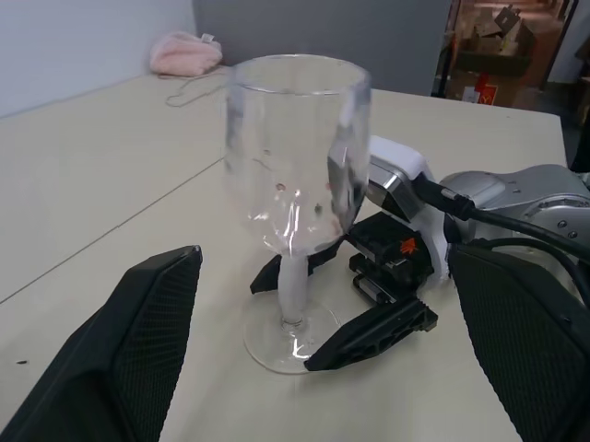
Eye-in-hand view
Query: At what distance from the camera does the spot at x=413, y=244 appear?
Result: 22.7 cm
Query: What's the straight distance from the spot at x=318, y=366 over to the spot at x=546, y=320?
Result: 15.7 cm
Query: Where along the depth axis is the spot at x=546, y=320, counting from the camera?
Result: 6.5 cm
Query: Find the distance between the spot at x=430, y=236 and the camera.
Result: 22.6 cm
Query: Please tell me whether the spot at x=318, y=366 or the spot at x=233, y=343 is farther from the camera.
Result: The spot at x=233, y=343
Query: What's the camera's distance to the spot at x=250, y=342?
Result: 24.5 cm
